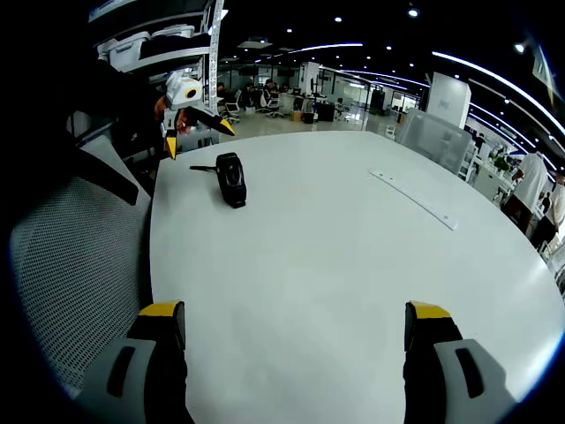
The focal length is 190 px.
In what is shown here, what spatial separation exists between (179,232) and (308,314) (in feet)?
0.82

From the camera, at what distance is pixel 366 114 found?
4.87 metres

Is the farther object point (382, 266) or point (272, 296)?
point (382, 266)

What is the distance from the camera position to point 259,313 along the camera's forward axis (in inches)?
7.86

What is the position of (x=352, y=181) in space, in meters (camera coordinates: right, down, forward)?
(0.167, -0.093, 0.469)

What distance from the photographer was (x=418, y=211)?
387 millimetres

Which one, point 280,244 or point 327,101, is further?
point 327,101

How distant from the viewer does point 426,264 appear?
0.26 m

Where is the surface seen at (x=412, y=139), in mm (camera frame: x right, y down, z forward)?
(750, -472, 888)

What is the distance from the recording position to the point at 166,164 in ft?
1.69

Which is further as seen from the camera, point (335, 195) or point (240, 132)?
point (240, 132)

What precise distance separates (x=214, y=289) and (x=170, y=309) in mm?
147

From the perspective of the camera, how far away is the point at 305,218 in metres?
0.34

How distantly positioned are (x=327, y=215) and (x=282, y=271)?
0.15 m

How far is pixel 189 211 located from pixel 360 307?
0.34 meters

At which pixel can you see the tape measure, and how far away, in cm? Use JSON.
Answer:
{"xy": [230, 179], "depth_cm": 33.0}

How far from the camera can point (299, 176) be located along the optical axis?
46.7cm

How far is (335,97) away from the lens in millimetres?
5130
